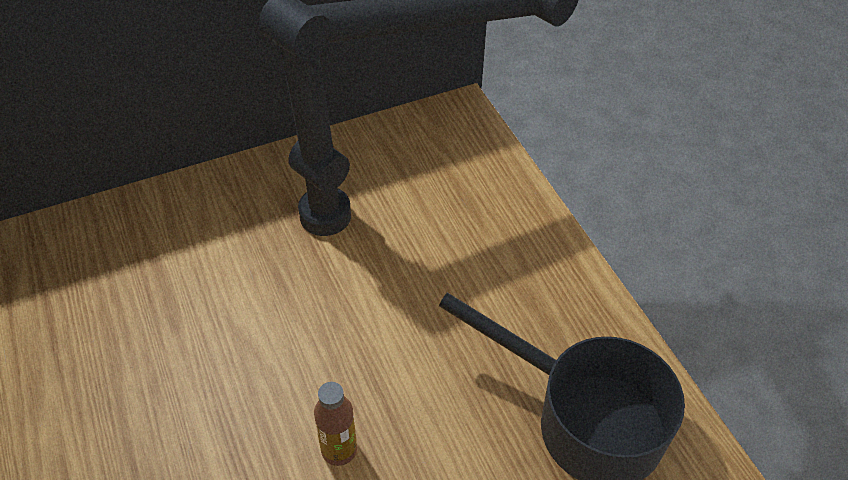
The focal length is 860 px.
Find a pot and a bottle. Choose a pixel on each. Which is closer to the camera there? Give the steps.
Pot: at (597, 401), depth ≈ 117.2 cm
Bottle: at (335, 425), depth ≈ 103.2 cm
Comparison: 103.2 < 117.2
Answer: bottle
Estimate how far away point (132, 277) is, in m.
1.302
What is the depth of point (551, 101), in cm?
263.0
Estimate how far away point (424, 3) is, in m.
1.123
